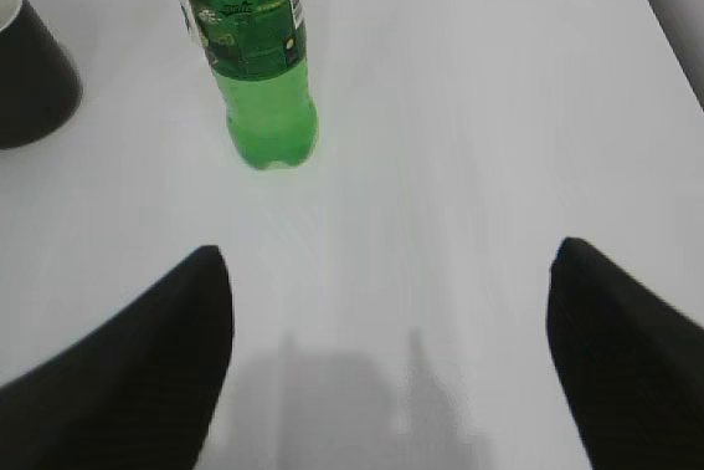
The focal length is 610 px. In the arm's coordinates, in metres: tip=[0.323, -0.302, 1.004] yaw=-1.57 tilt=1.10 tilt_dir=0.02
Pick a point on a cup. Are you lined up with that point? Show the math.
Cup: pixel (40, 83)
Spot straight below the gripper: below the picture
Gap right in the picture ≈ -0.229 m
Gap up in the picture ≈ 0.236 m
Picture right, in the arm's axes = (cos(yaw), sin(yaw)) = (cos(-1.57), sin(-1.57)) = (0.001, -1.000)
Picture up, in the arm's axes = (-sin(yaw), cos(yaw)) = (1.000, 0.001)
Move = gap right × picture right + gap up × picture up = -0.229 × (0.001, -1.000) + 0.236 × (1.000, 0.001) = (0.236, 0.229) m
New position = tip + move = (0.323, -0.302) + (0.236, 0.229) = (0.559, -0.073) m
Length of the move = √(0.236² + 0.229²) = 0.329 m
Lined up (within 0.02 m)? 0.329 ≥ 0.02, so no
